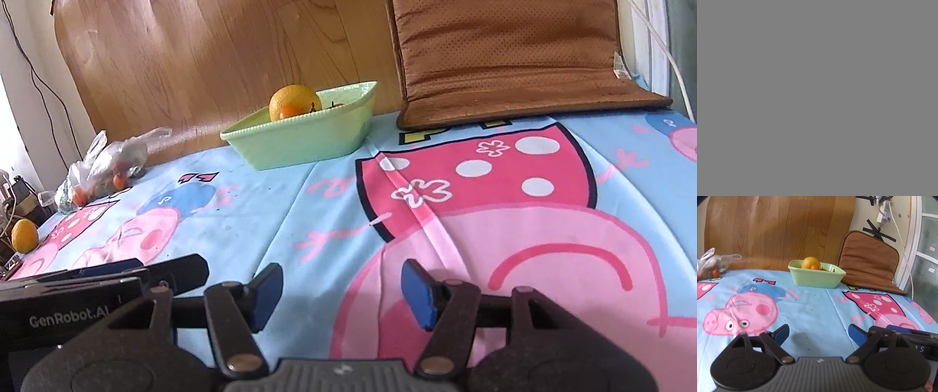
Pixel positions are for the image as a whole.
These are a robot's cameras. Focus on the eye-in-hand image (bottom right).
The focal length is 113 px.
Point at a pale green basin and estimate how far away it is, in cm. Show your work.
Location: (817, 278)
Opposite edges: (790, 271), (842, 278)
Apparent size = sqrt((842 - 790)^2 + (278 - 271)^2) = 52 px
Physical size: about 14.7 cm
Depth = focal length * physical size / apparent size = 113 * 14.7 / 52 = 31.9 cm
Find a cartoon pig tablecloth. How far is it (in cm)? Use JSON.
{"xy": [811, 307], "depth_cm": 22.8}
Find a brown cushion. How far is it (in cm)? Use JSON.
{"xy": [868, 262], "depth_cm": 49.0}
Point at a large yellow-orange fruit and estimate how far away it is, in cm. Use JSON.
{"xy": [811, 262], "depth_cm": 33.3}
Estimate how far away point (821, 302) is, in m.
0.251
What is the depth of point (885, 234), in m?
0.435
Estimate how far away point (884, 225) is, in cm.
38.2
